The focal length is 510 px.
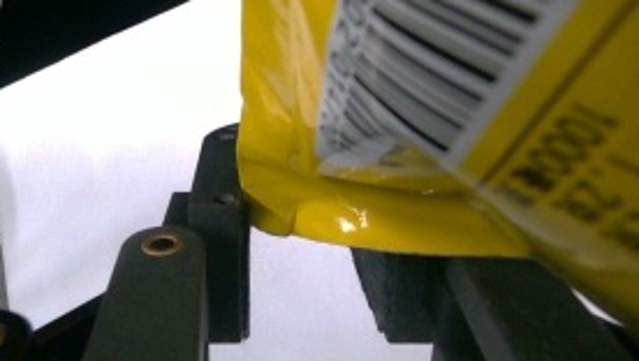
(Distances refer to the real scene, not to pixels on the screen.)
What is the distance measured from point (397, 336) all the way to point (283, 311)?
0.454ft

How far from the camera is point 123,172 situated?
0.921ft

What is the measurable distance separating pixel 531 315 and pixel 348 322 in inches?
6.04

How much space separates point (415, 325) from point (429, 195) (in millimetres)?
26

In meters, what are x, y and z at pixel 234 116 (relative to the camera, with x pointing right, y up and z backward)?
(-0.051, 0.038, -0.295)

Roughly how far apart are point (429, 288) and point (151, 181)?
22.2 centimetres

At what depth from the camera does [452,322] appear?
0.255 feet

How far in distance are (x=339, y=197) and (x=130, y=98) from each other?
0.286 m

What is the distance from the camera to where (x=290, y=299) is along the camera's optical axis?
221mm

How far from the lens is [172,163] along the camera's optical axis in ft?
0.919

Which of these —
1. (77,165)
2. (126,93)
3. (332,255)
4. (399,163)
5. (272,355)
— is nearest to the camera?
(399,163)

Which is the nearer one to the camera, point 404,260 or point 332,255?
point 404,260

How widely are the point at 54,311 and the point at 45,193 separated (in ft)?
0.267

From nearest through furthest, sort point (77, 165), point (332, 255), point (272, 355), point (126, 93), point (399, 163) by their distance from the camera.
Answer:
point (399, 163)
point (272, 355)
point (332, 255)
point (77, 165)
point (126, 93)

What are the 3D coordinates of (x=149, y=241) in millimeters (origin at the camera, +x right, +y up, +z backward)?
(-24, -9, -70)

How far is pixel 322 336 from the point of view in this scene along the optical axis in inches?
8.25

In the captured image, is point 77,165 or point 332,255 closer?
point 332,255

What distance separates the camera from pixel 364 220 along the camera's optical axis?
7.1cm

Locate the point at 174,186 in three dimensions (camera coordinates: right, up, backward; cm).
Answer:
(-7.9, -0.3, -27.0)

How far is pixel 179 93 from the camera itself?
1.036ft

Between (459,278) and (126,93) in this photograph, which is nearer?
(459,278)

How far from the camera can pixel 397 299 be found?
8.3 cm

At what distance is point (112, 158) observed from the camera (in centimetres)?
28.9
